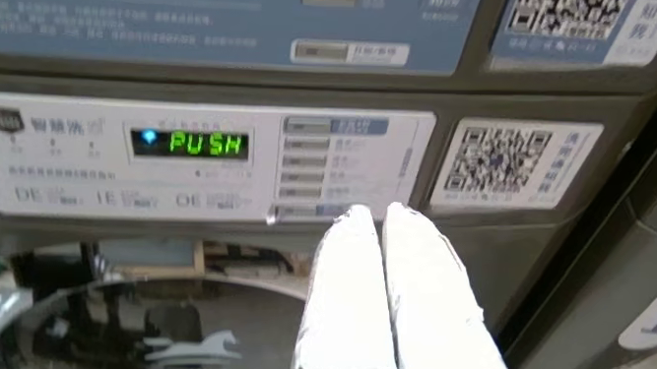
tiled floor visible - No.
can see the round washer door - Yes.
